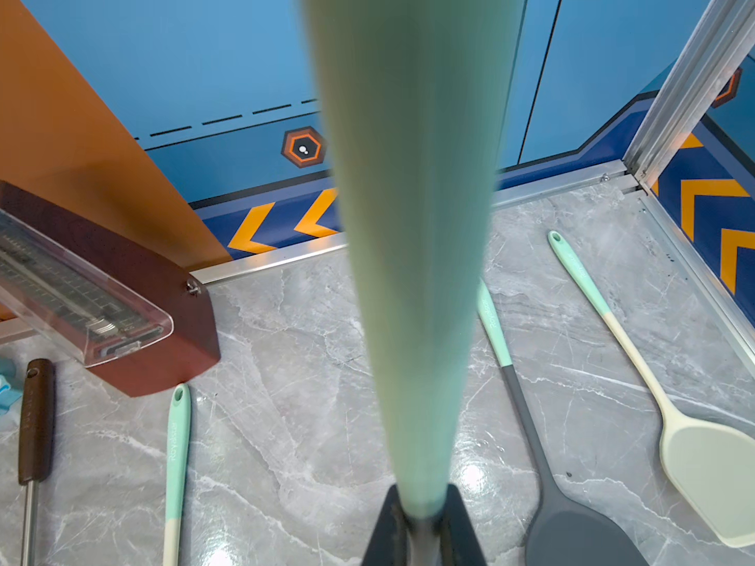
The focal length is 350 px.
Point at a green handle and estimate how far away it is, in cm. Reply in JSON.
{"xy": [561, 247], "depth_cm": 42.4}
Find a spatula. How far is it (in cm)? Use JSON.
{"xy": [751, 496], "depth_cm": 28.4}
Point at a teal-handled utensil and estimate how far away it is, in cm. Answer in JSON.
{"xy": [180, 407], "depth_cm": 34.4}
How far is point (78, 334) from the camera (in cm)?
28.6
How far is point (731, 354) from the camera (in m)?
0.37
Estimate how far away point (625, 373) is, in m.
0.36
